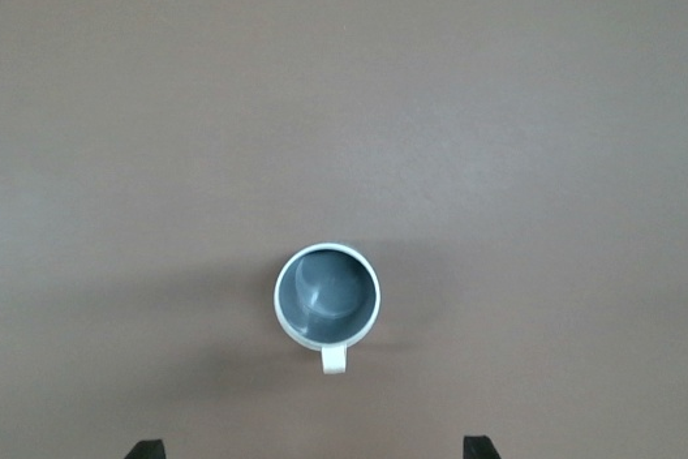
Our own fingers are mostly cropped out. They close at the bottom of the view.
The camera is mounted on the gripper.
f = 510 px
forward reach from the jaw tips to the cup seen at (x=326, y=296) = 31.1cm
